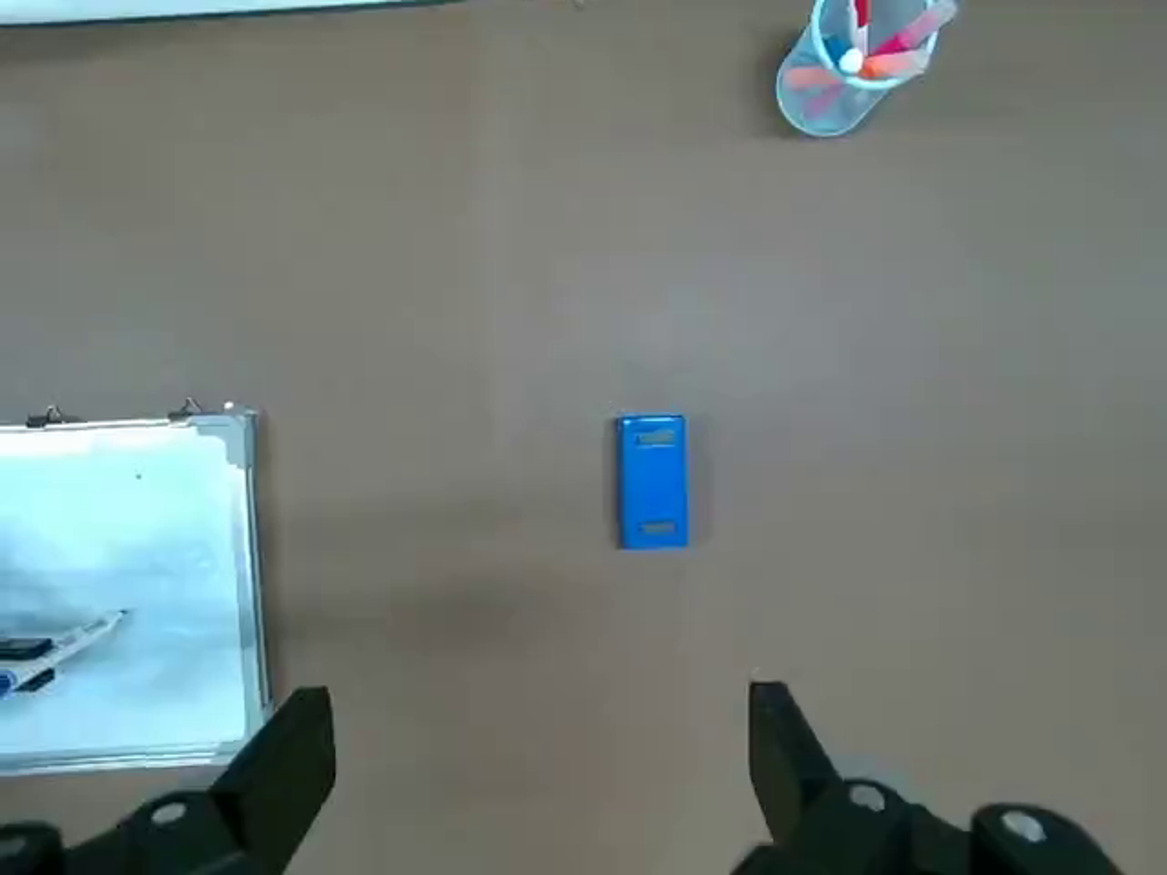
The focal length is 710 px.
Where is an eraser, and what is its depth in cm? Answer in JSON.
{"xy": [651, 480], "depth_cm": 56.8}
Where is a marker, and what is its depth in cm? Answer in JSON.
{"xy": [59, 644], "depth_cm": 56.9}
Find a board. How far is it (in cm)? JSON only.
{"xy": [146, 547], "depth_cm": 59.0}
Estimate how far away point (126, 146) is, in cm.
58.7
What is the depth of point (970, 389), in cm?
59.9
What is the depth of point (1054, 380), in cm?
59.9
